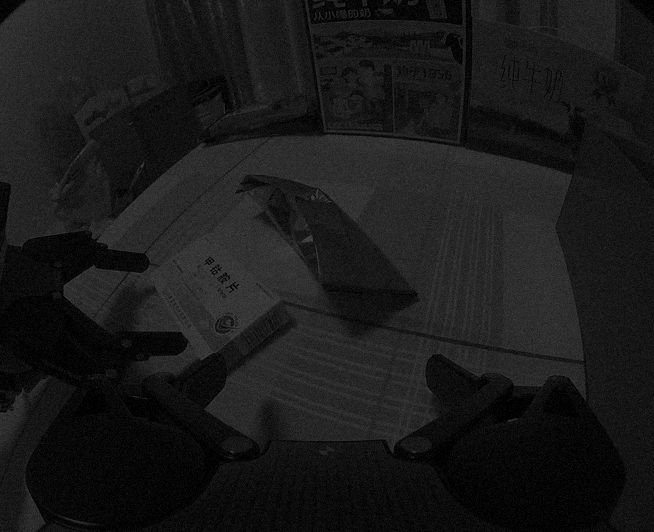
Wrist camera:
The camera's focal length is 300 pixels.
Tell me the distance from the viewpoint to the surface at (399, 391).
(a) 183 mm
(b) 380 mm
a

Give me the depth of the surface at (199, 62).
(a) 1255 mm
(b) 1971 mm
a

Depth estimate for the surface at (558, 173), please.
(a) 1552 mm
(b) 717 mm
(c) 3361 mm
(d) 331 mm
d

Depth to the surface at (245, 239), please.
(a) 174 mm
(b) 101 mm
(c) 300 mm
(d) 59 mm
c

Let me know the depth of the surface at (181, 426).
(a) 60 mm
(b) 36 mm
a

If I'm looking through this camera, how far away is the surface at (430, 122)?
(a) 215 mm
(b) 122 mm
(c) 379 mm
c

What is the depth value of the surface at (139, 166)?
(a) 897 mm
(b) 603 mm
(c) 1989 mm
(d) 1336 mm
a

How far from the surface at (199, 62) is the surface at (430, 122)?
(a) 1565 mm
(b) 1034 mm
a

